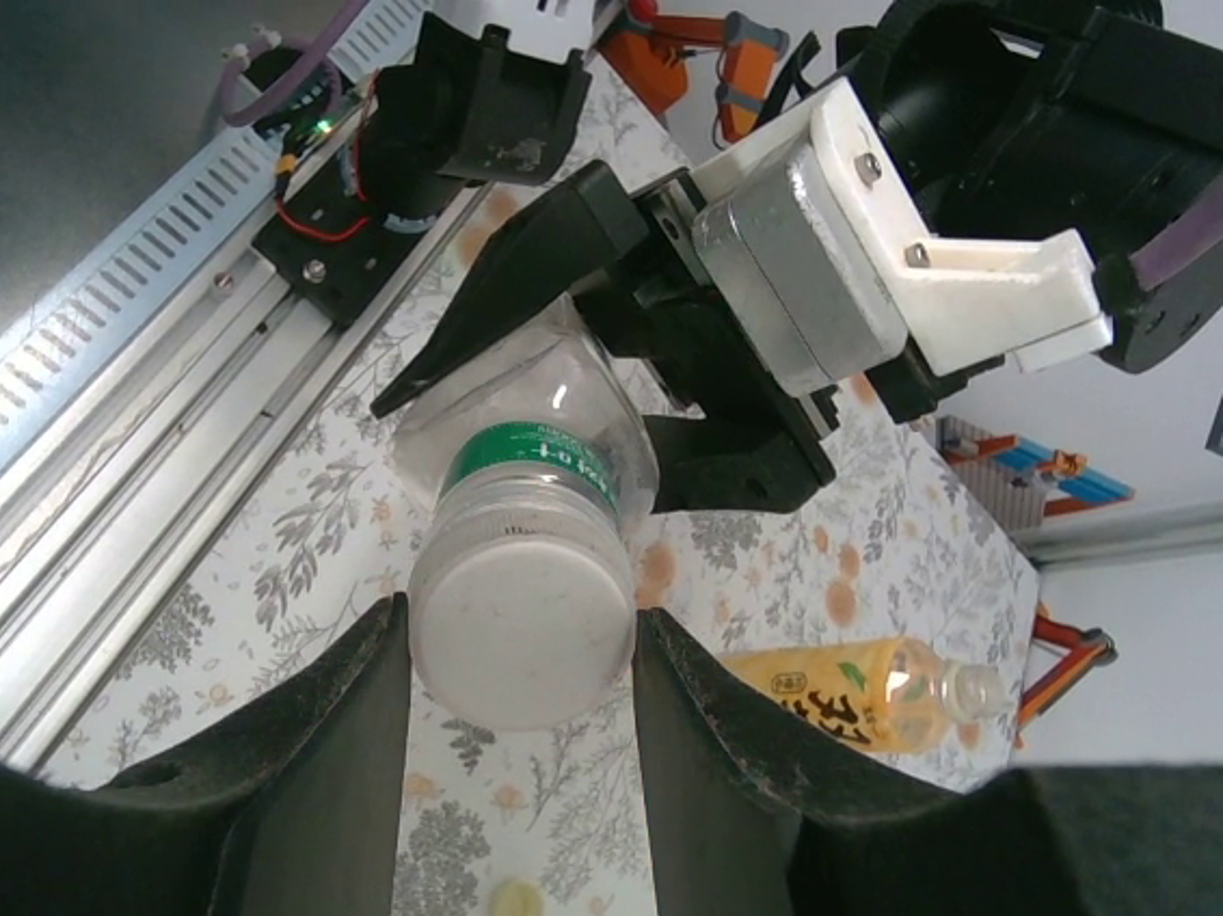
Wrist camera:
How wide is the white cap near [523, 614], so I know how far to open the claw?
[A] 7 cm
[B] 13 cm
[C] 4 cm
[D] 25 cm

[C]

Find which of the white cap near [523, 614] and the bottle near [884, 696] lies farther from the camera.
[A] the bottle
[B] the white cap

[A]

